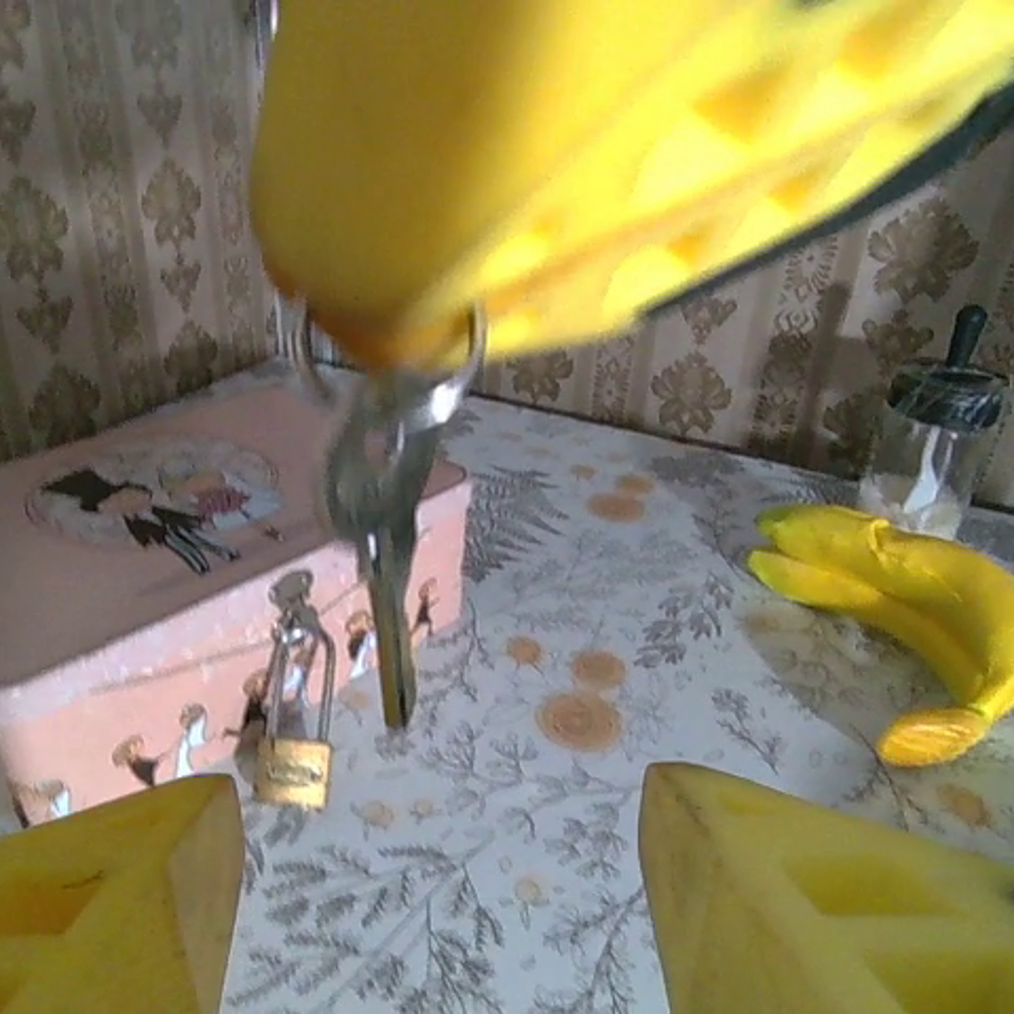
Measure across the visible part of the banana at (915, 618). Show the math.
Actual span ≈ 13.5 cm
Endpoints: (838, 505), (991, 728)
Apparent span = sqrt((991 - 838)^2 + (728 - 505)^2) = 270 px
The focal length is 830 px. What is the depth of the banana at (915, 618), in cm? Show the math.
Distance from the camera = focal length * actual span / apparent span = 830 * 13.5 / 270 = 41.5 cm
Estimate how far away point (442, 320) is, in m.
0.059
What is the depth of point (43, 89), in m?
0.571
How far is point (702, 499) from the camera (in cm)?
58.2
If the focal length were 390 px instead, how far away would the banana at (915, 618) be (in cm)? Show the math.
Distance from the camera = focal length * actual span / apparent span = 390 * 13.5 / 270 = 19.5 cm
